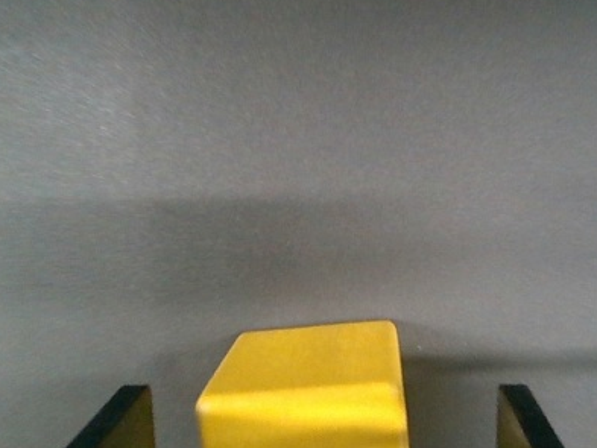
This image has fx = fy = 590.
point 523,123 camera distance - 17 centimetres
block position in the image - 306,438
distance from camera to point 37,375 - 20 centimetres
